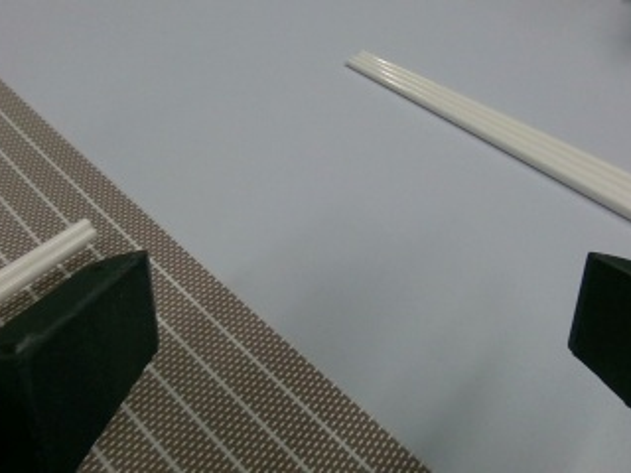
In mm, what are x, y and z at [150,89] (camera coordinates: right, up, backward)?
(-90, 80, -235)

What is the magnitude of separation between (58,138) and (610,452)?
0.258 m

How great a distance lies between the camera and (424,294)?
0.547ft

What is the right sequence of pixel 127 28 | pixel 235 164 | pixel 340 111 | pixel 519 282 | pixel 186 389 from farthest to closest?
pixel 127 28
pixel 340 111
pixel 235 164
pixel 519 282
pixel 186 389

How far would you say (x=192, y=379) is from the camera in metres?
0.142

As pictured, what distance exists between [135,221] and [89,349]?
0.392 feet

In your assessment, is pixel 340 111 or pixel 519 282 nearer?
pixel 519 282

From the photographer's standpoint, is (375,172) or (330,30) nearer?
(375,172)

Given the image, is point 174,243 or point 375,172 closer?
point 174,243

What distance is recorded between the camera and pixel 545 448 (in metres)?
0.135

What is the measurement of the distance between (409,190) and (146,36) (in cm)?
19.2

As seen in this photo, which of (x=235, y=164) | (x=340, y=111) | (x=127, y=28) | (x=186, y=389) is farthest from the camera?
(x=127, y=28)

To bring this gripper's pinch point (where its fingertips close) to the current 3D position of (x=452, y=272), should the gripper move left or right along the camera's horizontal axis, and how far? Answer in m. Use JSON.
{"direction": "right", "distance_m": 0.044}

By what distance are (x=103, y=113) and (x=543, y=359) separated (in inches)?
9.05

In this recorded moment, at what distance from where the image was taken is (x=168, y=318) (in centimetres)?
15.4

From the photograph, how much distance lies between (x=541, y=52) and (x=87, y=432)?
0.326 meters

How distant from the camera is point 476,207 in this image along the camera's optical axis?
0.195 meters

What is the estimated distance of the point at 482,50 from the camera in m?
0.279

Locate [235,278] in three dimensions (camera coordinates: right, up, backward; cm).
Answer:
(-3.1, -1.6, -16.7)

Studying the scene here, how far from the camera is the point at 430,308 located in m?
0.163

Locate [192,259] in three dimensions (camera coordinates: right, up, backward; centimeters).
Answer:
(-4.8, -0.9, -17.0)

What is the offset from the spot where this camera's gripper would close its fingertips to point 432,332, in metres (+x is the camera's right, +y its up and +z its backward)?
(0.031, -0.028, -0.044)

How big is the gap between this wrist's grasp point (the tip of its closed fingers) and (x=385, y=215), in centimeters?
8.1

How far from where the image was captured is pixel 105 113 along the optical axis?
0.221 meters

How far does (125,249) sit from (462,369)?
136mm

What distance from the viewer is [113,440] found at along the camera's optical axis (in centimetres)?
13.0

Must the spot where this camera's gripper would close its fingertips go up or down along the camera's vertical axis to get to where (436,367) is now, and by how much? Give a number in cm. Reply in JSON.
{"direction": "down", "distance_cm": 3.9}
